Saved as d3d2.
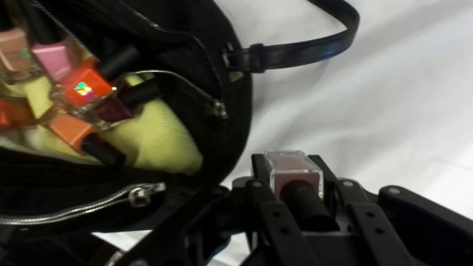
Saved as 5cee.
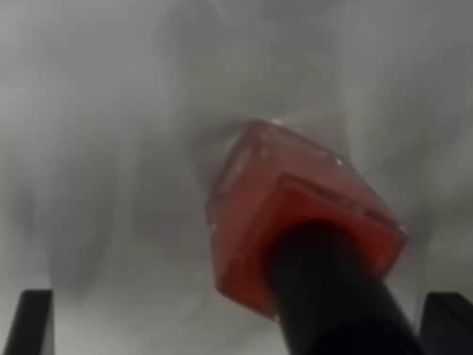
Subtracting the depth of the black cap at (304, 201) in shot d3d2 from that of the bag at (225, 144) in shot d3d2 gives 111 mm.
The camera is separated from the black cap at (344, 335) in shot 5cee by 96 mm.
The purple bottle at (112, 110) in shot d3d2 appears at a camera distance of 231 mm.
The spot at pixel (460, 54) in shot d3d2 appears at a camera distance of 258 mm.
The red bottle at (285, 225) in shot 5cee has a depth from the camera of 127 mm.
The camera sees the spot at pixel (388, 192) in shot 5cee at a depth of 171 mm.
